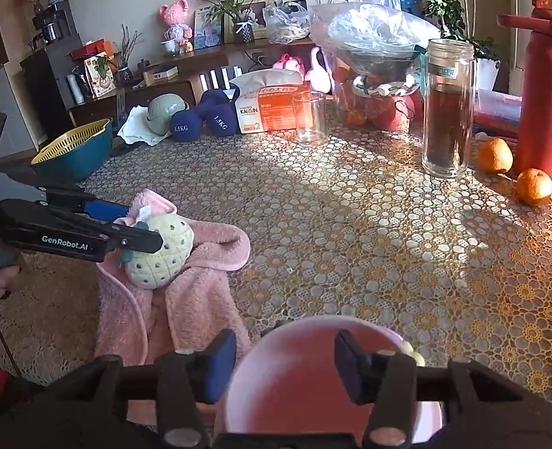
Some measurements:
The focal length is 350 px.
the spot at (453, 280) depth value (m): 0.285
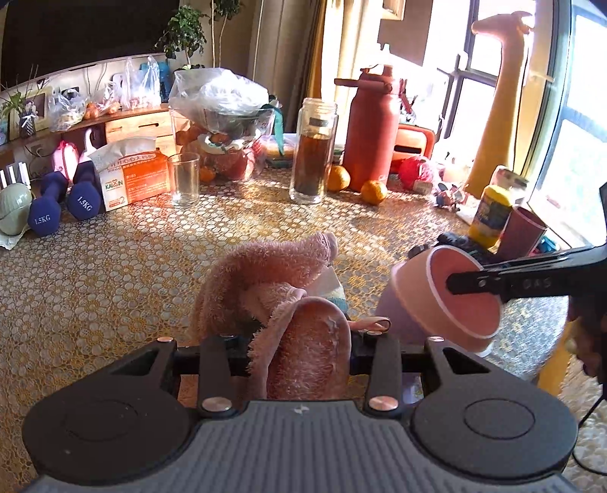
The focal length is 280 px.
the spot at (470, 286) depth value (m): 0.202
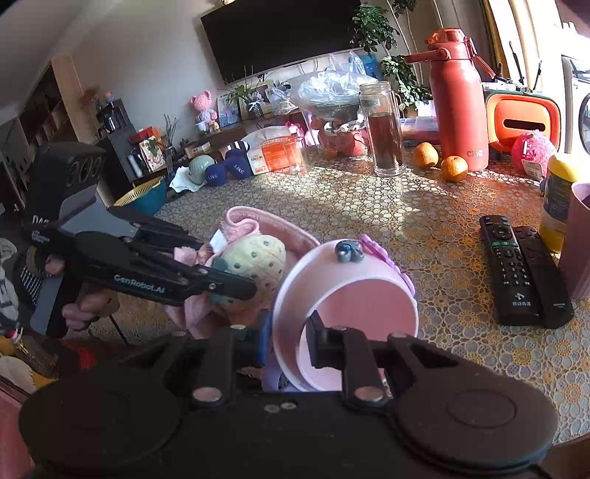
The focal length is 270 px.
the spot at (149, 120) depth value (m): 2.355
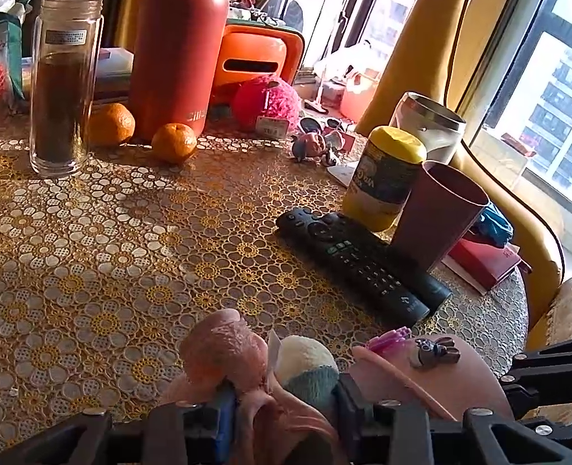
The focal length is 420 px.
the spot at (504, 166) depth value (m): 2.148
